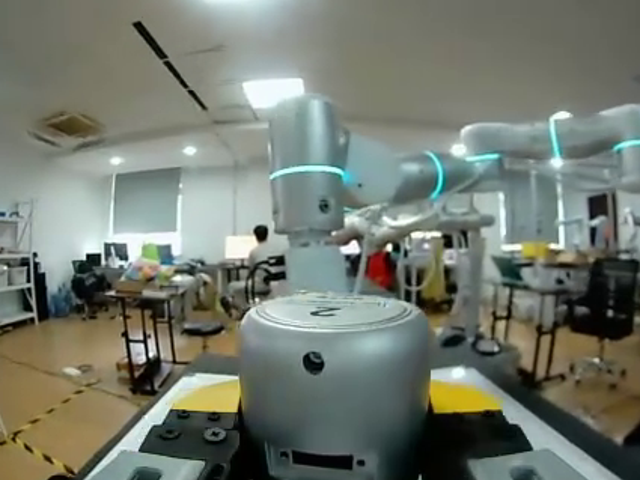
Operator: Not the pixel distance, the real one: how far is point (228, 279) from point (241, 98) in m? Roughly is fine.
Robot: approximately 2.7 metres
Operator: Compute the depth of point (306, 86) in camera coordinates. In m, please. Roughly is fine.
Robot: approximately 3.0 metres
Operator: Q: distance between point (82, 161) and point (124, 60) in m? Roughly is fine.
Robot: approximately 2.9 metres
